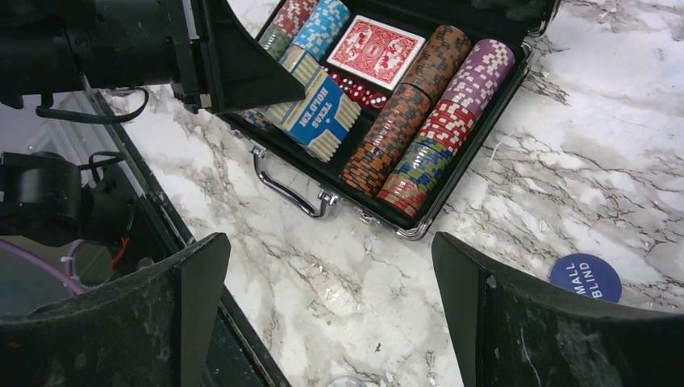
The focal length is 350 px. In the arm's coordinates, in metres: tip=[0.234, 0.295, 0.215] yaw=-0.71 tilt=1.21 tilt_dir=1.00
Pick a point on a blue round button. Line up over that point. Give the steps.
Blue round button: at (582, 273)
Spot straight below the gripper: (410, 277)
Offset right in the image ≈ 0.139 m
Offset up in the image ≈ -0.003 m
Image right, in the arm's axes = (cos(yaw), sin(yaw)) = (cos(-0.71), sin(-0.71)) = (0.758, -0.652)
Image up, in the arm's axes = (-sin(yaw), cos(yaw)) = (0.652, 0.758)
Move = offset right × image right + offset up × image up = 0.139 × (0.758, -0.652) + (-0.003) × (0.652, 0.758) = (0.103, -0.093) m
Target = tip + move = (0.234, 0.295) + (0.103, -0.093) = (0.337, 0.202) m
Distance to move = √(0.103² + (-0.093)²) = 0.139 m
Lined up before the move (within 0.02 m)? 0.139 ≥ 0.02, so no
